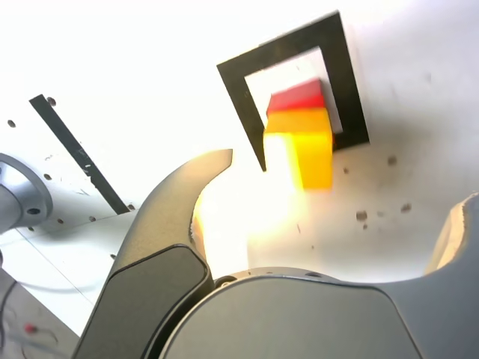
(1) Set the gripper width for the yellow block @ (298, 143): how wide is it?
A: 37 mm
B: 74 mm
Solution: A
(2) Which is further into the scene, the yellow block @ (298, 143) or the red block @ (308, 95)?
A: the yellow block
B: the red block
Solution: B
